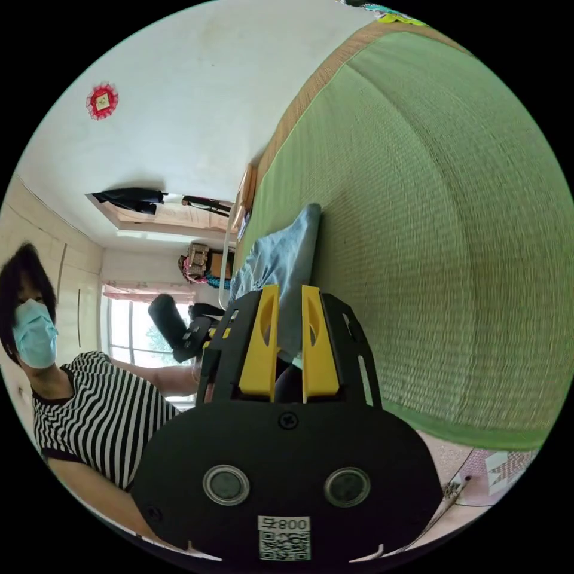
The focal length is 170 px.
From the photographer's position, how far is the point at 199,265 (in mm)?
2621

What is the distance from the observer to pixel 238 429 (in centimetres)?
4.1

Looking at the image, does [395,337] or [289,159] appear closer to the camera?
[395,337]

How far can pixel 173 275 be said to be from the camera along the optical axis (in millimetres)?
3108

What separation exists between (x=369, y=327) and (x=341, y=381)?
0.512 feet

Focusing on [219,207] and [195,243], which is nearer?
[219,207]

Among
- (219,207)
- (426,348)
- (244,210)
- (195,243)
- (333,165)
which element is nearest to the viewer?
(426,348)

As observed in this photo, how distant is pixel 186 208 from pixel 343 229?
2.207 m

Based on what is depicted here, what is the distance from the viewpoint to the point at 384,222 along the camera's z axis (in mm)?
188

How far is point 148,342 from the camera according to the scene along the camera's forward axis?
2.978 meters

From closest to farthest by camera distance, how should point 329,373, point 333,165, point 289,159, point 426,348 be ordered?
point 329,373
point 426,348
point 333,165
point 289,159

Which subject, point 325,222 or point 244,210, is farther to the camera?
point 244,210

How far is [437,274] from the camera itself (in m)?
0.127

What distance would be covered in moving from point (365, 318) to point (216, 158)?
1414 mm

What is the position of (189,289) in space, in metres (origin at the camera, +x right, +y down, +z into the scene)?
(-2.164, -0.034, 3.209)

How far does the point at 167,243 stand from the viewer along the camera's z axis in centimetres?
260.9

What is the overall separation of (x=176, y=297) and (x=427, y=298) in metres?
3.872

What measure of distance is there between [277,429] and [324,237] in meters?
0.305

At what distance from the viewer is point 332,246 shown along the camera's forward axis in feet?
0.924

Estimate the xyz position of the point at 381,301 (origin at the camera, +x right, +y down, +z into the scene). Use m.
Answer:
(0.109, 0.012, 0.186)

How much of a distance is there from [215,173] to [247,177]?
15.68 inches

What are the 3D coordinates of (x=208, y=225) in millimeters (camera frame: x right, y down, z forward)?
(-1243, -990, 2267)

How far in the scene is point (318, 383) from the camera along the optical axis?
6.3cm
